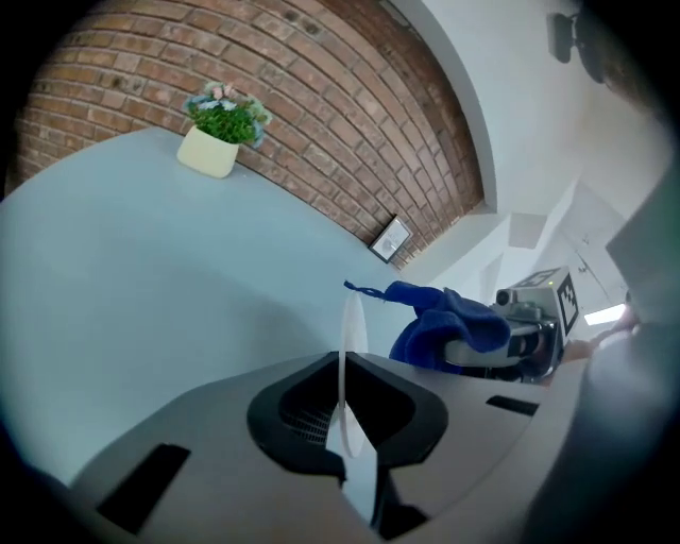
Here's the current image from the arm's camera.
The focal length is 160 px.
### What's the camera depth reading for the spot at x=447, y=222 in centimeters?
Maybe 80.3 centimetres.

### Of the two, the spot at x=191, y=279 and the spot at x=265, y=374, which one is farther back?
Looks like the spot at x=191, y=279.

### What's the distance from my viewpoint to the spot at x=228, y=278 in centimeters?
17.3 centimetres.

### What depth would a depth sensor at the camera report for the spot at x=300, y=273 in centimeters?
27.8 centimetres.

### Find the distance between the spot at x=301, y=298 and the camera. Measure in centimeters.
That's 24.2 centimetres.

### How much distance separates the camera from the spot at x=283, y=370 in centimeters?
8.1 centimetres from the camera.

